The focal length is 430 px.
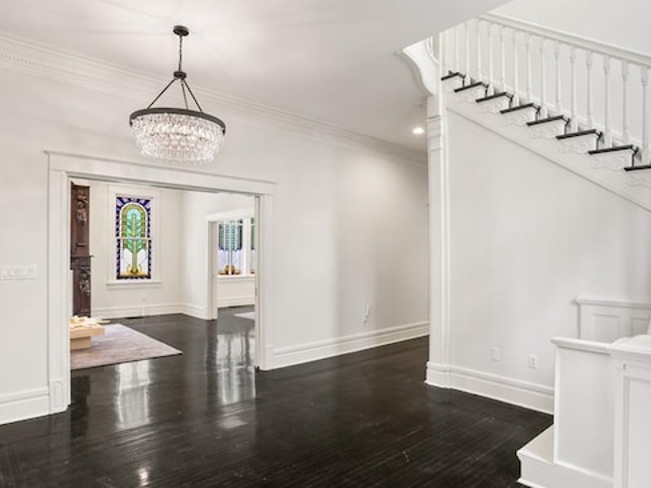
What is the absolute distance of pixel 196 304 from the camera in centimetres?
909

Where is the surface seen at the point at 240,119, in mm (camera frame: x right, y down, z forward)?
(-945, -1385, 4823)

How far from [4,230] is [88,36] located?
5.47 ft

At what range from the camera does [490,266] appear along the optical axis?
412 cm

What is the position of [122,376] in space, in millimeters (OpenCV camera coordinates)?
(-2259, 1478, 4690)

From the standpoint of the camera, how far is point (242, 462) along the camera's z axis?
9.10 ft

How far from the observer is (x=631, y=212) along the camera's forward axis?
3.30m

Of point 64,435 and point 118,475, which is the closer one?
point 118,475

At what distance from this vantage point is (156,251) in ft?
30.7

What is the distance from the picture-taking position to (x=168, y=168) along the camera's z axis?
4301 mm

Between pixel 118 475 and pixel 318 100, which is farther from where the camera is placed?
pixel 318 100

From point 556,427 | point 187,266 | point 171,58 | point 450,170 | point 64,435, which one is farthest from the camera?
point 187,266

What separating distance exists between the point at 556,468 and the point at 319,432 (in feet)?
5.30

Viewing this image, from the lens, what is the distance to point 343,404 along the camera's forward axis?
3.87 meters

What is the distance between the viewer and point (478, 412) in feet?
12.0

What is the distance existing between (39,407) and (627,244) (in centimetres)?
492

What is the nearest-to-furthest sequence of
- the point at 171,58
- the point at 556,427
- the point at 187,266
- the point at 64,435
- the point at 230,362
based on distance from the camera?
1. the point at 556,427
2. the point at 64,435
3. the point at 171,58
4. the point at 230,362
5. the point at 187,266

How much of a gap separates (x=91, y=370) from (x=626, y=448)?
16.8 ft

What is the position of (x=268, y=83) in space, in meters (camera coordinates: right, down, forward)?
(-0.56, -1.58, 4.27)

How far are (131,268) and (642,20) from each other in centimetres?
916

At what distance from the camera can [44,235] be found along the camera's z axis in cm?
360

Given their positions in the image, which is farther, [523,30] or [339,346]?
[339,346]

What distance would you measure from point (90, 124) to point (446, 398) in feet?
13.5
